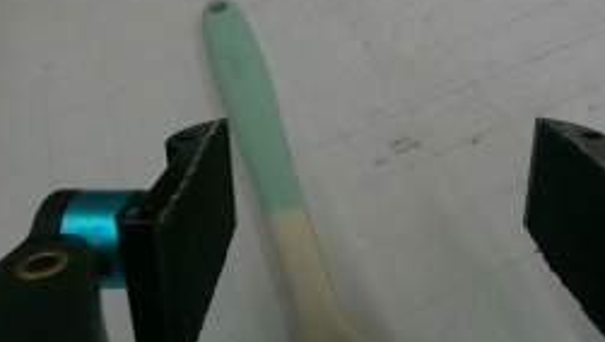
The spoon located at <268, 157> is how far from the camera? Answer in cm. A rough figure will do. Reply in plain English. The distance between the camera and the spoon located at <268, 157> comes out to 17 cm.
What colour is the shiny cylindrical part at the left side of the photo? The shiny cylindrical part is a bright teal blue.
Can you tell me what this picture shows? It shows a long-handled utensil in mint green and cream lying on a pale, marked surface between the black jaws of a gripper.
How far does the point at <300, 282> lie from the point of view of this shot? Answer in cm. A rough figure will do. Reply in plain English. The distance between the camera and the point at <300, 282> comes out to 14 cm.
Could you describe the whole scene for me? A pale greyish-white surface with faint lines and a few dark scuffs fills the background. A utensil with a mint green handle and a cream lower part lies on it, running out of view at the bottom. Black gripper jaws stand on the left and right, and the left one has a shiny teal part beside it.
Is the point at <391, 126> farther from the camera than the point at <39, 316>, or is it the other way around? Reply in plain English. Comparing the point at <39, 316> and the point at <391, 126>, the more distant object is the point at <391, 126>.
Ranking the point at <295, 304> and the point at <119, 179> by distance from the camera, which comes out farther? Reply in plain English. As for the point at <295, 304> and the point at <119, 179>, the farther away is the point at <119, 179>.
